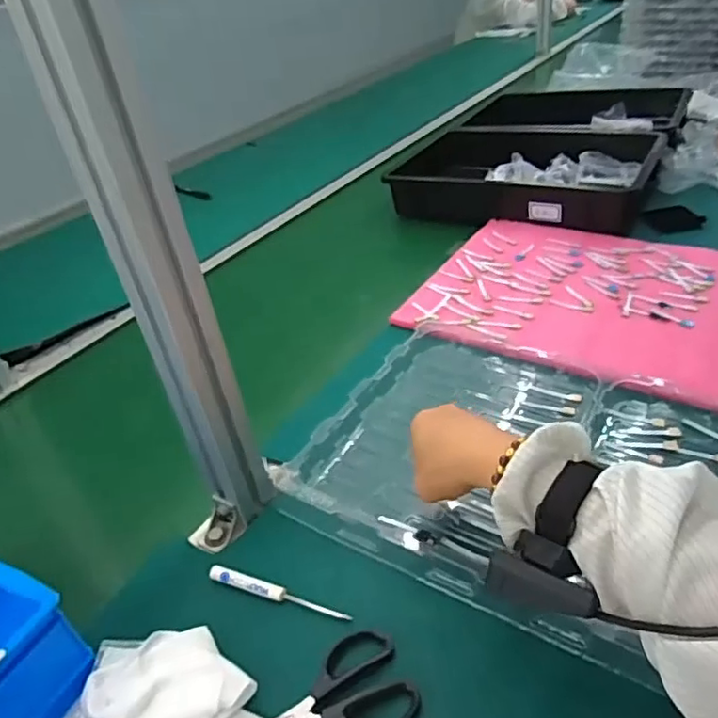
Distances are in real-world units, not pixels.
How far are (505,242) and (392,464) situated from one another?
0.466 meters

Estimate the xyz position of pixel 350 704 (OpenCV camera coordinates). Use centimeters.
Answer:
(-0.4, 24.2, 42.9)

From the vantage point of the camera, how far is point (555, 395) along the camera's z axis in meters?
0.659

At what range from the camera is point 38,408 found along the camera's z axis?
2.851 ft

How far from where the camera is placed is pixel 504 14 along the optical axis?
248.6 centimetres

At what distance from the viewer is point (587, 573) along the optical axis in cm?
36.5

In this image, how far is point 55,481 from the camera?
2.930 ft

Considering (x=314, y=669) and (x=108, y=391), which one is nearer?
(x=314, y=669)

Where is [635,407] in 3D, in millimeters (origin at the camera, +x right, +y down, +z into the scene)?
(288, 51, 612)

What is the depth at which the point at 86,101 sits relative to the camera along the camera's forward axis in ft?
1.205

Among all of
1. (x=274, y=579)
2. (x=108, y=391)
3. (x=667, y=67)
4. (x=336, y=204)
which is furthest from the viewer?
(x=667, y=67)

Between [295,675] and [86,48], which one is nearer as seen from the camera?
[86,48]

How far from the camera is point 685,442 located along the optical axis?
1.927 ft

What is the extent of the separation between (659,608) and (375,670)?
0.713ft

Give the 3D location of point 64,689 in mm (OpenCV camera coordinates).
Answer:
(-205, 233, 450)

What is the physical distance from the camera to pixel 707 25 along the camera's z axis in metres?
1.345

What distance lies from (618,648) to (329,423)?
33.2 centimetres

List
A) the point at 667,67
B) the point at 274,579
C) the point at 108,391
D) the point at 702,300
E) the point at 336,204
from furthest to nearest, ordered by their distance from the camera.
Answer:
the point at 667,67
the point at 336,204
the point at 108,391
the point at 702,300
the point at 274,579

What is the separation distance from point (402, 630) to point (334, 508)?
12.1 cm

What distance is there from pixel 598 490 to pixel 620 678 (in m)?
0.143

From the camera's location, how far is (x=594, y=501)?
371mm

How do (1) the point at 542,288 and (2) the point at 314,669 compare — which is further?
(1) the point at 542,288

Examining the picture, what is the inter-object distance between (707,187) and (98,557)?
45.00 inches
